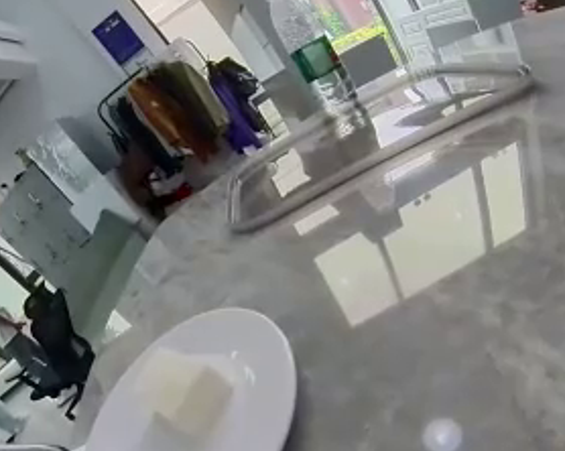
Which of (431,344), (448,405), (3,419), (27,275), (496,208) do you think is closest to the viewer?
(448,405)

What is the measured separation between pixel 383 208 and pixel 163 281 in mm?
245

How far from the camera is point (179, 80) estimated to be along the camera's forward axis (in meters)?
2.565

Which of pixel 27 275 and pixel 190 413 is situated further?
pixel 27 275

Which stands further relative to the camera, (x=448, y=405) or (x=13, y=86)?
(x=13, y=86)

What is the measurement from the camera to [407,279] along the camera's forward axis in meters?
0.159

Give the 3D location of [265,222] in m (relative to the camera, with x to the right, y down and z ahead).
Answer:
(-0.016, -0.003, 0.304)

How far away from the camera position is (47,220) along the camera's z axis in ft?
8.303

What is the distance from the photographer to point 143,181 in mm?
2688

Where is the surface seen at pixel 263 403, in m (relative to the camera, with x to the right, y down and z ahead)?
(-0.007, 0.083, 0.128)

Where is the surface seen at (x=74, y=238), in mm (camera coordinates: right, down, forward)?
(-2003, 18, 2628)

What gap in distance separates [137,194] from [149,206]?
16.9 centimetres

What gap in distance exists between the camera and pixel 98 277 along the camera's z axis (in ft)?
8.912

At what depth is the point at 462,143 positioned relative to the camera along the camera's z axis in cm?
25.3

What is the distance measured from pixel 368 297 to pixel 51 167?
10.300ft

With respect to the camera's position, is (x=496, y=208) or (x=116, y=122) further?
(x=116, y=122)

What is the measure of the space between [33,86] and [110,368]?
353.0 centimetres

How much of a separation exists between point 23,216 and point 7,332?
4.297 ft

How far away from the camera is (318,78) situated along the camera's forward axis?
1.633 feet

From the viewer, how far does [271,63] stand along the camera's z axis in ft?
6.350

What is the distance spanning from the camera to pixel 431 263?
161 mm

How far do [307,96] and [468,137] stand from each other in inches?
65.23

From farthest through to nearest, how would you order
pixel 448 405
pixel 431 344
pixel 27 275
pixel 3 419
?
pixel 27 275
pixel 3 419
pixel 431 344
pixel 448 405
